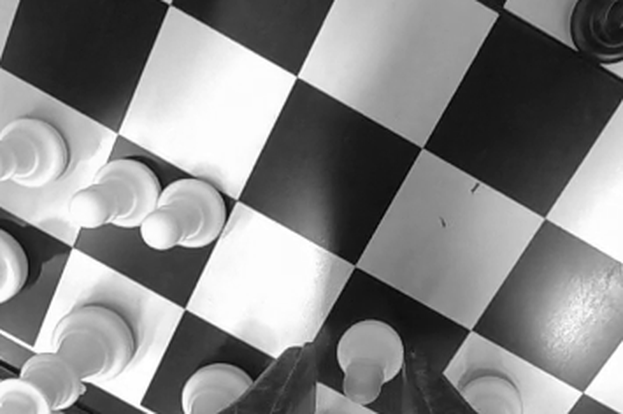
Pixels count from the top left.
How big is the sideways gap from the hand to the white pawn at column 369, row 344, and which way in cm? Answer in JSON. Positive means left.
{"left_cm": -0.3}
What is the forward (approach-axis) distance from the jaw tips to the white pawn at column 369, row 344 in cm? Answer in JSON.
{"estimate_cm": 1.0}
